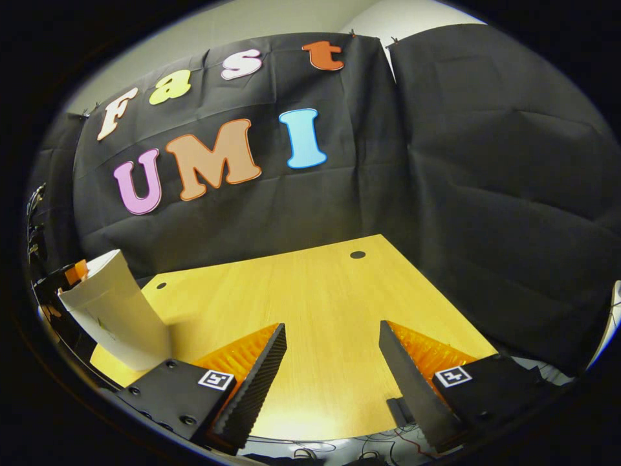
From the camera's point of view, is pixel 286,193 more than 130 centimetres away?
nope
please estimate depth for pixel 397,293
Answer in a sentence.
In camera coordinates, pixel 397,293 has a depth of 48.7 centimetres.
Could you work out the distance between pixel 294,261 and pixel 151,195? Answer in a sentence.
The distance separating pixel 294,261 and pixel 151,195 is roughly 69.1 centimetres.
